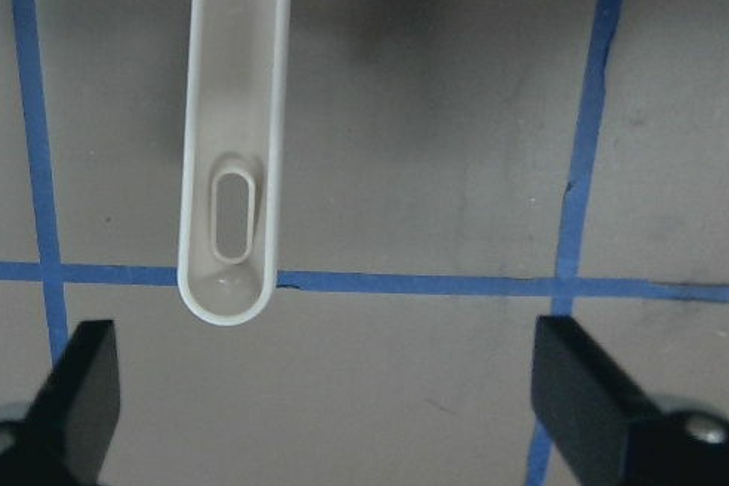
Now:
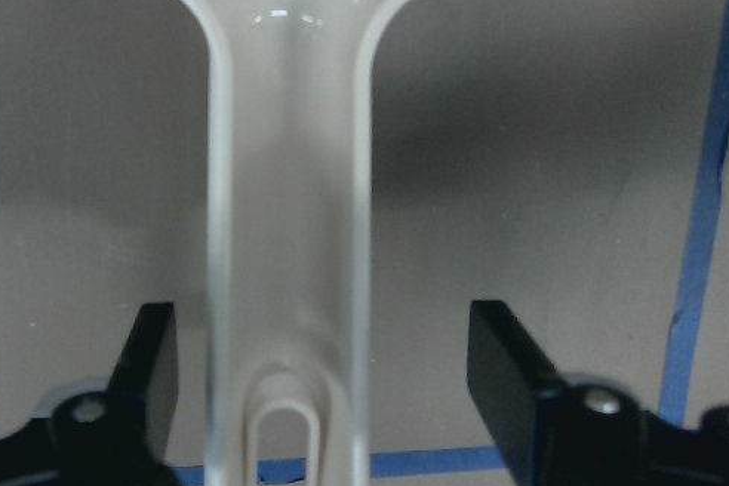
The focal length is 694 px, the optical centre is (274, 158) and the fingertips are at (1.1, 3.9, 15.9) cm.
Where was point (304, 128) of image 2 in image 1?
[250, 2]
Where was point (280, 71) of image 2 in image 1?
out of view
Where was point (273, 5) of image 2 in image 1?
out of view
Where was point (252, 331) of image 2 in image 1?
[216, 130]
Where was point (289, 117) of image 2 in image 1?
out of view
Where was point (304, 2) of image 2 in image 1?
out of view
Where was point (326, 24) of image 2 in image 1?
out of view
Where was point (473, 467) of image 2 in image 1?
[407, 291]
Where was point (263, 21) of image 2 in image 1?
out of view
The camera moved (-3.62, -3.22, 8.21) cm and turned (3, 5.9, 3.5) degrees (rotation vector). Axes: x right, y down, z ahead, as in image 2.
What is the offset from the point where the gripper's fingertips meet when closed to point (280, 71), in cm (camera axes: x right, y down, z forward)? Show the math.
Match in image 1: out of view, so can't triangulate
Depth by eye ≈ 14.3 cm
Right of the camera = (x − centre x) × depth ÷ focal length = (280 − 274) × 14.3 ÷ 694 = 0.1 cm
Down from the camera = (y − centre y) × depth ÷ focal length = (71 − 158) × 14.3 ÷ 694 = -1.8 cm
Offset = (right, down, depth) − fingertips = (0.1, -1.8, 14.3) − (1.1, 3.9, 15.9) = (-1.0, -5.7, -1.6) cm
Would the fingertips close on that exact spot? no
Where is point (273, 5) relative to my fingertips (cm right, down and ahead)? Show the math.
Match in image 1: out of view, so can't triangulate
Depth by eye ≈ 14.3 cm
Right of the camera = (x − centre x) × depth ÷ focal length = (273 − 274) × 14.3 ÷ 694 = 0.0 cm
Down from the camera = (y − centre y) × depth ÷ focal length = (5 − 158) × 14.3 ÷ 694 = -3.2 cm
Offset = (right, down, depth) − fingertips = (0.0, -3.2, 14.3) − (1.1, 3.9, 15.9) = (-1.1, -7.1, -1.6) cm
Would the fingertips close on that exact spot? no
